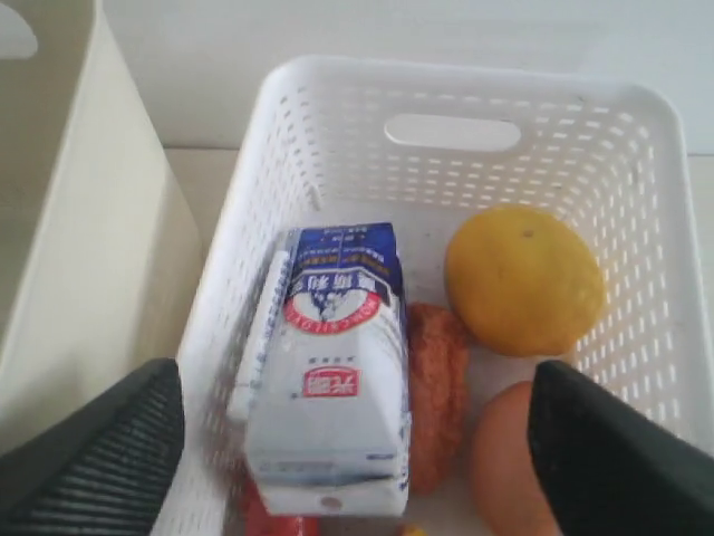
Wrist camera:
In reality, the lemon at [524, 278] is 5 cm wide.
